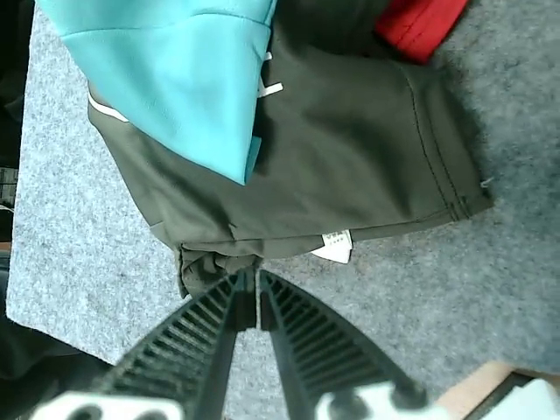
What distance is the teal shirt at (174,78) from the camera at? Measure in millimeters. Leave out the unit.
195
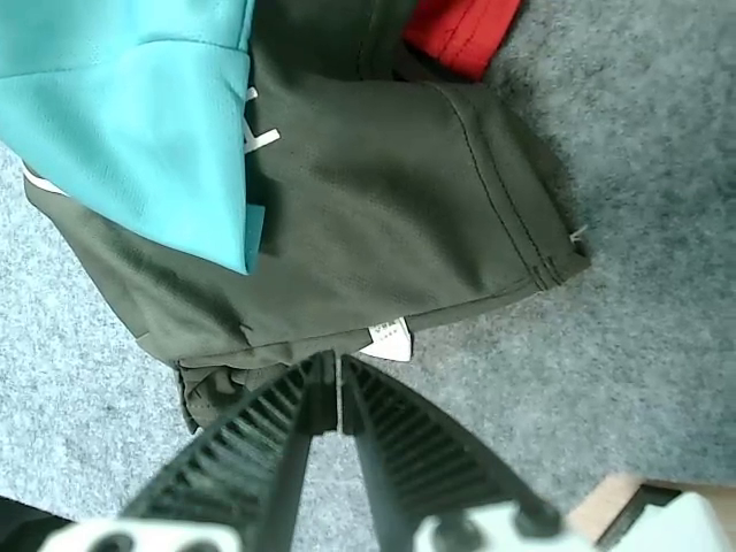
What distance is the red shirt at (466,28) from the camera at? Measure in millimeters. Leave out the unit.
203
